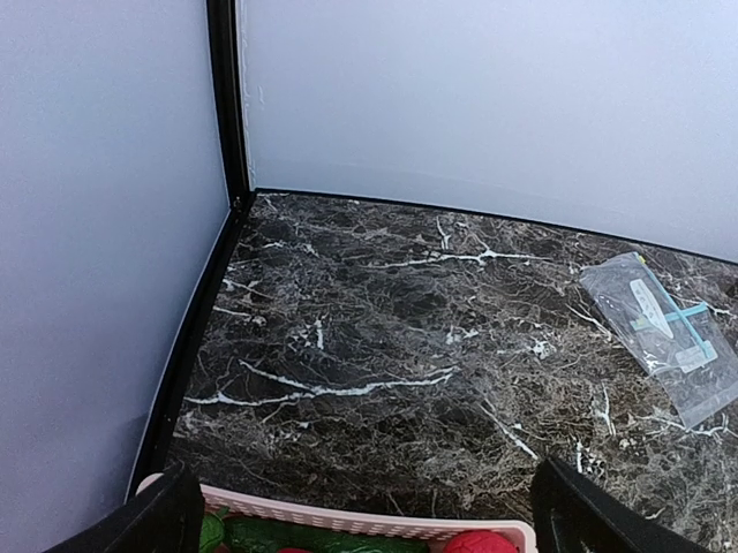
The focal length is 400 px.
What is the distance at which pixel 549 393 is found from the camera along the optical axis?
1.319 feet

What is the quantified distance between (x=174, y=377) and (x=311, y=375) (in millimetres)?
164

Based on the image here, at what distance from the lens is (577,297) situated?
504 millimetres

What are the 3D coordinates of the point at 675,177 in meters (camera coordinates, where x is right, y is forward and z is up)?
(0.564, 0.533, 0.179)

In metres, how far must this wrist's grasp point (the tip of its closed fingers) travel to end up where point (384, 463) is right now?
0.279

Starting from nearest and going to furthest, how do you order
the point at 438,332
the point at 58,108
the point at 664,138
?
1. the point at 58,108
2. the point at 438,332
3. the point at 664,138

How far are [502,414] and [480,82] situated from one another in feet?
1.382

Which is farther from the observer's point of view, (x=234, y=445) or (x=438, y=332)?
(x=438, y=332)

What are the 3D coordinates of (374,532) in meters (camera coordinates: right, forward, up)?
(0.012, 0.255, -0.191)

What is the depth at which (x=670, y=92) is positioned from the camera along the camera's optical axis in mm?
428

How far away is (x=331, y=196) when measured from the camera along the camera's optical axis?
0.631 meters

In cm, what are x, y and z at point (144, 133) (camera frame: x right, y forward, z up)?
(-20.8, 32.9, 14.1)

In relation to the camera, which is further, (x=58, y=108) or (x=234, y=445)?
(x=234, y=445)

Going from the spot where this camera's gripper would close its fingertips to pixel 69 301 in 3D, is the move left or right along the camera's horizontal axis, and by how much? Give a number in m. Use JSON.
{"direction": "left", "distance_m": 0.218}

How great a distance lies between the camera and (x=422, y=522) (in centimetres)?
23.7

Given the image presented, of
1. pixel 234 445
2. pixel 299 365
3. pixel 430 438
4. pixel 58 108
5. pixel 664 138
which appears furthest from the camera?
pixel 664 138

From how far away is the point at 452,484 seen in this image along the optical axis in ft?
1.089

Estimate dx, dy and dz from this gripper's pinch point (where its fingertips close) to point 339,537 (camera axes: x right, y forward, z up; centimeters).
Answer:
(-1.7, 17.0, -14.7)

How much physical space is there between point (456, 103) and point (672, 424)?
0.525 meters

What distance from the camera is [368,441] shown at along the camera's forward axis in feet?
1.173

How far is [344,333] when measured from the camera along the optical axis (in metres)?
0.440

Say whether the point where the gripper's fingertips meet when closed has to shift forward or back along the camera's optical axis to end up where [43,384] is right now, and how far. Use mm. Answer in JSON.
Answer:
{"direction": "forward", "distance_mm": 114}

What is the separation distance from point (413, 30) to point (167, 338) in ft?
1.587

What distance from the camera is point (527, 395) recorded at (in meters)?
0.400

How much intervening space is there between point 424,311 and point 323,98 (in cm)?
32.2

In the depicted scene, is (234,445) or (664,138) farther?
(664,138)

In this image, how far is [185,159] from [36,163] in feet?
0.830
